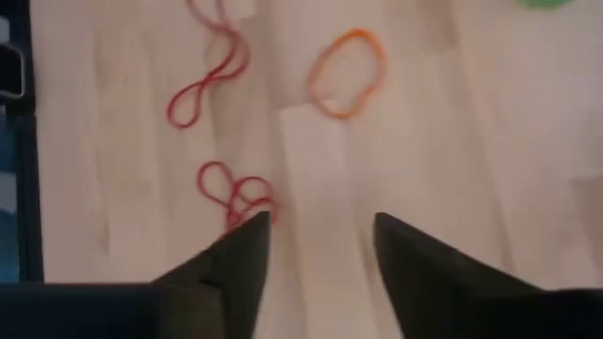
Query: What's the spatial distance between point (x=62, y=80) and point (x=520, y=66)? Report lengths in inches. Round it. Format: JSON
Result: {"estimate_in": 14}
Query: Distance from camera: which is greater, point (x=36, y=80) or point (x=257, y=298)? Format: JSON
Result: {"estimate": "point (x=36, y=80)"}
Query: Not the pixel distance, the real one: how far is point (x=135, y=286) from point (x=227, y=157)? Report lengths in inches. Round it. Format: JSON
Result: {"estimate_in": 8}
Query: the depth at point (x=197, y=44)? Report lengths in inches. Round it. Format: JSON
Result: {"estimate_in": 9}
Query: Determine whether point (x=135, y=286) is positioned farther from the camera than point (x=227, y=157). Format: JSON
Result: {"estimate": false}
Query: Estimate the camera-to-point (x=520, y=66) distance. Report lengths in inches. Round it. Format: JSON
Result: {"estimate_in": 8}
